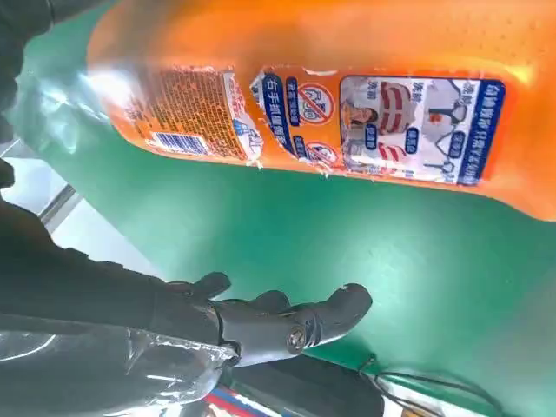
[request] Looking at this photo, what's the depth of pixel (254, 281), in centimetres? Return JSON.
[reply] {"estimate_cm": 53.8}
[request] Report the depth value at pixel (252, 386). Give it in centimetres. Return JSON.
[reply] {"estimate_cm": 75.8}
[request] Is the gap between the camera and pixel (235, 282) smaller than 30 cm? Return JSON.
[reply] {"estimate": false}
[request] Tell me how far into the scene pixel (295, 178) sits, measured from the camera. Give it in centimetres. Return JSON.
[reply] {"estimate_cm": 29.2}
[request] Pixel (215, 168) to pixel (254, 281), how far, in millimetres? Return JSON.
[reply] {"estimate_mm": 249}
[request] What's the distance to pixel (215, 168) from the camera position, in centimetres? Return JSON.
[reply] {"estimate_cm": 33.4}
